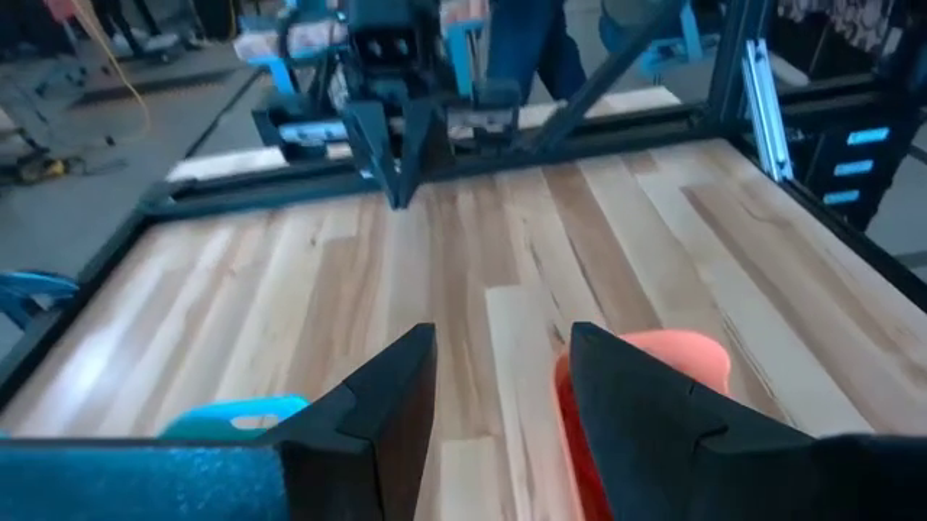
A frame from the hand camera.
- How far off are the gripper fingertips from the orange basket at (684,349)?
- 21.2 centimetres
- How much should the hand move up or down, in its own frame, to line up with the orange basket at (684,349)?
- down: 8.9 centimetres
